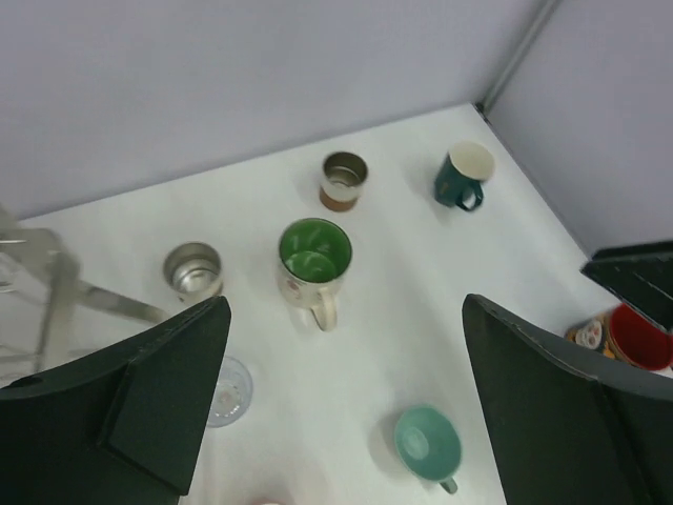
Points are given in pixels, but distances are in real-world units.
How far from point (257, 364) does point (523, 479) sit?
0.53 meters

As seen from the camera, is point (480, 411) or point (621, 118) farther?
point (621, 118)

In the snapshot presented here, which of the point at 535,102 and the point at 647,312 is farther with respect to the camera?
the point at 535,102

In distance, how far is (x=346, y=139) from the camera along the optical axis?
815mm

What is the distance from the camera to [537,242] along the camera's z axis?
0.78 meters

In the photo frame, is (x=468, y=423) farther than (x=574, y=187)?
No

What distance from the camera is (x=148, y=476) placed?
3.60 inches

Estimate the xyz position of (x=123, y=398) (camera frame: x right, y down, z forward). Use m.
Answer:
(-0.044, 0.029, 0.082)

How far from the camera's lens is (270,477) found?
0.53 meters

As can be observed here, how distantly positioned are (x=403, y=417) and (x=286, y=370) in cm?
17.7

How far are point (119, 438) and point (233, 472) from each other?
0.52 meters

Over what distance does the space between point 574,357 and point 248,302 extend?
58.2 centimetres

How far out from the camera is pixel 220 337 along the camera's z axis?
0.467 ft

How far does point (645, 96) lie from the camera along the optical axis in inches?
25.93

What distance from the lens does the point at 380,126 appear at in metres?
0.84

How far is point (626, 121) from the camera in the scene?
0.69 metres

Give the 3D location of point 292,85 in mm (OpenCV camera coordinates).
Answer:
(-78, -268, 655)
